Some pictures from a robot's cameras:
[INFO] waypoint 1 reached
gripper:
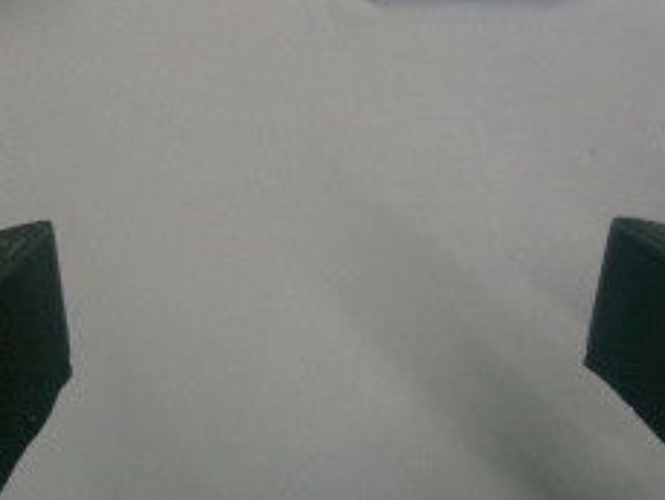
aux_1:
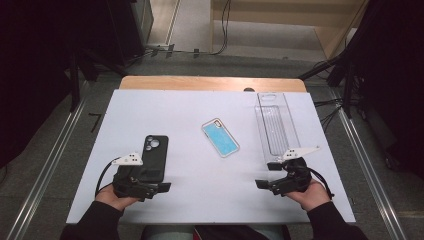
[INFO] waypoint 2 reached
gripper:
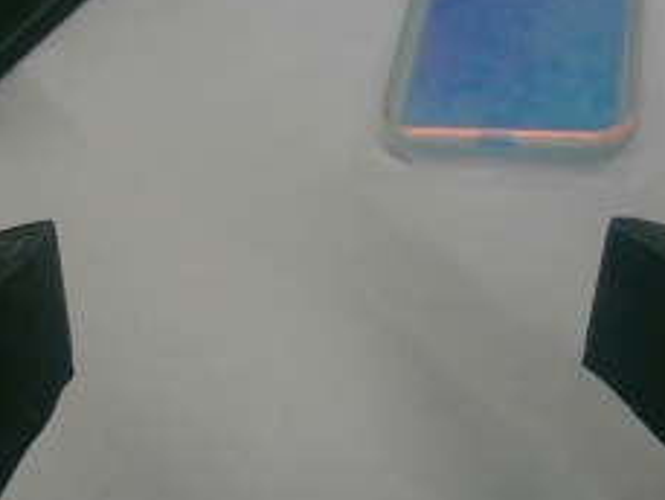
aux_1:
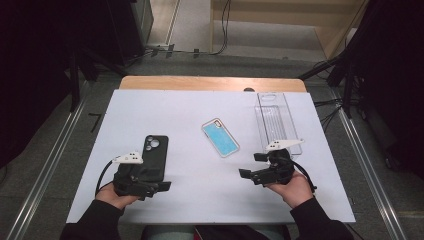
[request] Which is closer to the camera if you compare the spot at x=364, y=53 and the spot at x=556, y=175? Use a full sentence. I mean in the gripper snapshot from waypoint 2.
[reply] From the camera's viewpoint, the closer of the spot at x=364, y=53 and the spot at x=556, y=175 is the spot at x=556, y=175.
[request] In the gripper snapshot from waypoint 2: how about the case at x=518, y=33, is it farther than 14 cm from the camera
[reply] yes
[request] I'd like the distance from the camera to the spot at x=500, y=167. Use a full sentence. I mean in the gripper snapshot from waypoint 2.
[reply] Measured from the camera, the spot at x=500, y=167 is 19.4 cm away.
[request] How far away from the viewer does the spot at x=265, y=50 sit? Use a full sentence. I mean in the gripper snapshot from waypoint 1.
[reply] Relative to the camera, the spot at x=265, y=50 sits at a depth of 21.7 cm.
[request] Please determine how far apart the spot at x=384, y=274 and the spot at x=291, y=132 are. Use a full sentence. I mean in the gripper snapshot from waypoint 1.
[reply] As the crow flies, the spot at x=384, y=274 to the spot at x=291, y=132 is 5.9 cm.
